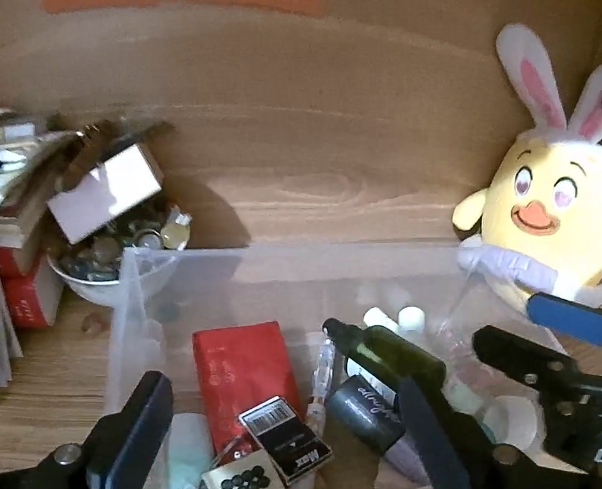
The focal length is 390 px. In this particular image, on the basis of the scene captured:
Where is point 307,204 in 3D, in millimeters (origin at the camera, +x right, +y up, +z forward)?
(6, 37, 354)

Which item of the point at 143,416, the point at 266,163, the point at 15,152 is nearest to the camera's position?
the point at 143,416

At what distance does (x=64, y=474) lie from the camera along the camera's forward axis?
2.33 inches

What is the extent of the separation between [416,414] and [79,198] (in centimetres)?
22.3

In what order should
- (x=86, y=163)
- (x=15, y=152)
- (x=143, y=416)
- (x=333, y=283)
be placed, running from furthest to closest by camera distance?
1. (x=333, y=283)
2. (x=86, y=163)
3. (x=15, y=152)
4. (x=143, y=416)

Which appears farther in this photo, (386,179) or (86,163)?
(386,179)

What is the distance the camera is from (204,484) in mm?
151

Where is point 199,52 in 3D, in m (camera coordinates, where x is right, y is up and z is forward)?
(-0.073, 0.143, 0.253)

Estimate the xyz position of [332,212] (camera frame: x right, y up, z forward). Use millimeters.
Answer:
(30, 31, 366)

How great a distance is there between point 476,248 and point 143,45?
29.5cm

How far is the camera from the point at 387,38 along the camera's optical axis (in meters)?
0.280

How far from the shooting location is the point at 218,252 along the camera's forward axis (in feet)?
0.727

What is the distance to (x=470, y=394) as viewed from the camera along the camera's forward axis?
0.209m

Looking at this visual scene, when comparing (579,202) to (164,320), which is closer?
(164,320)

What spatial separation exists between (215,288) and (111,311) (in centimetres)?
9.4

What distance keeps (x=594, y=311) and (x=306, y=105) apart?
25.2 cm

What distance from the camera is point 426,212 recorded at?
0.396 meters

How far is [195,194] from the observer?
0.318m

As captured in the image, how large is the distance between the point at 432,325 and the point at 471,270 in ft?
0.188

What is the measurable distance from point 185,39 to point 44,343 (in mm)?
244

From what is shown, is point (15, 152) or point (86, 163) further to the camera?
point (86, 163)

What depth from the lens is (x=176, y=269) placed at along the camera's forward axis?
219 mm

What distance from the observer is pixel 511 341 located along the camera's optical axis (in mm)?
153
